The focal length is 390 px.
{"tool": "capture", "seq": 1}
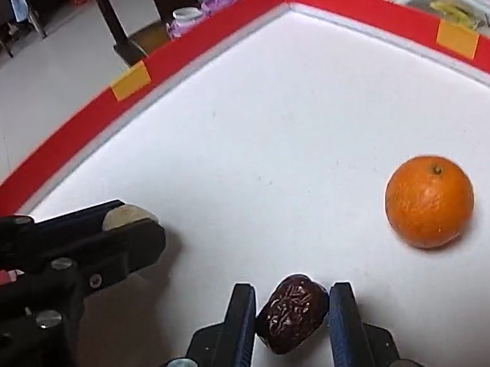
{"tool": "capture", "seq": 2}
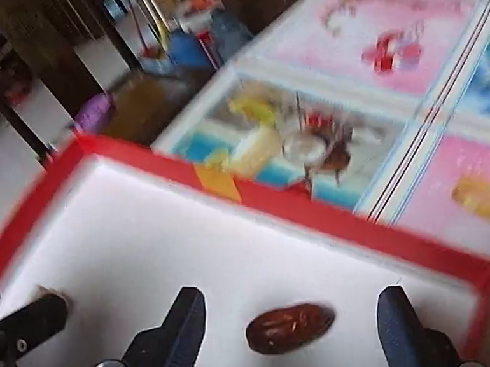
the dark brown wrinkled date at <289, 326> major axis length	35 mm.
